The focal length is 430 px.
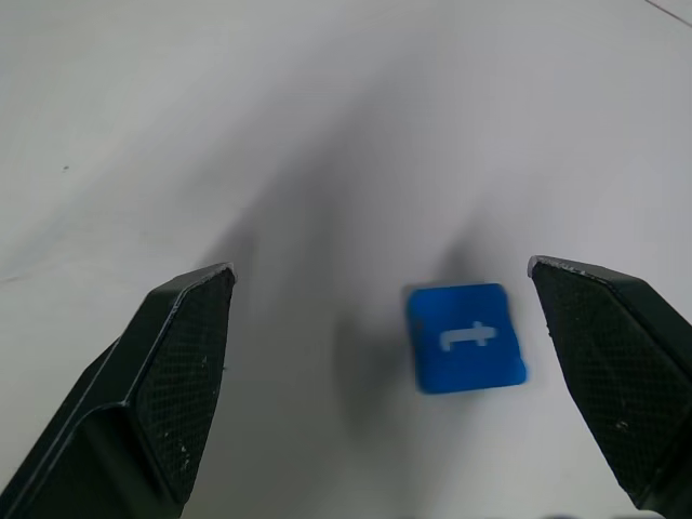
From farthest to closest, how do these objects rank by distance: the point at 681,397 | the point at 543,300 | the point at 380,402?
the point at 380,402, the point at 543,300, the point at 681,397

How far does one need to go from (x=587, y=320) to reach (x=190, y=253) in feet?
0.392

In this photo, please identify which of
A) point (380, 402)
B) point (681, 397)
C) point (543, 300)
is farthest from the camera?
point (380, 402)

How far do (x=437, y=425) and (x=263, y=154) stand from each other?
0.115m

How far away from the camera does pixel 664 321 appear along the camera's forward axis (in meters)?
0.066

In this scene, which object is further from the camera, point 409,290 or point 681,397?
point 409,290

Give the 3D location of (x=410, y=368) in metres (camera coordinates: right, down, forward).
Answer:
(0.023, 0.035, 0.137)

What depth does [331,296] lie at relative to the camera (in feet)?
0.480

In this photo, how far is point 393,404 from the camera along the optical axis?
0.131 m

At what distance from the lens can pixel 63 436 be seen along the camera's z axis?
0.054m

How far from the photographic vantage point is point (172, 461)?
2.59 inches

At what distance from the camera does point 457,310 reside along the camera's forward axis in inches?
5.48

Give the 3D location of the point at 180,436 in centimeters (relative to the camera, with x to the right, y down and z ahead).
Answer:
(-2.6, 2.9, 6.8)

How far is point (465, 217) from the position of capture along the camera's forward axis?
6.58 inches

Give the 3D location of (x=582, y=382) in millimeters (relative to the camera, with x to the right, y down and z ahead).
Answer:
(47, 24, 81)

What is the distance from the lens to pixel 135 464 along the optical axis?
0.199ft

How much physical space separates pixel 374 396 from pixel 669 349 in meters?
0.085

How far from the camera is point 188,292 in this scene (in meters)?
0.075

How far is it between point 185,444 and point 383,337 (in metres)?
0.082

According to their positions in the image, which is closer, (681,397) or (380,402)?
(681,397)

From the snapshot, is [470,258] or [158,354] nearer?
[158,354]

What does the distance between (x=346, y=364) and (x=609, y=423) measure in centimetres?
7.7

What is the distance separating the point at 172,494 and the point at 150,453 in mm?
11
